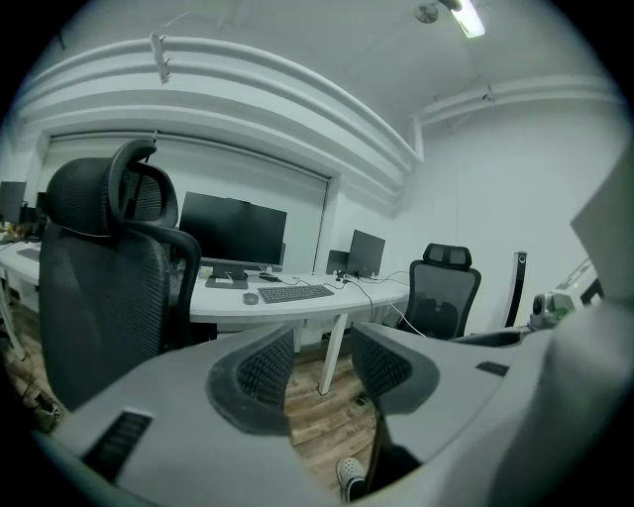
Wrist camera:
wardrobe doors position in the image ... not found
sensor-to-spot at 338,360 distance ... 119 cm
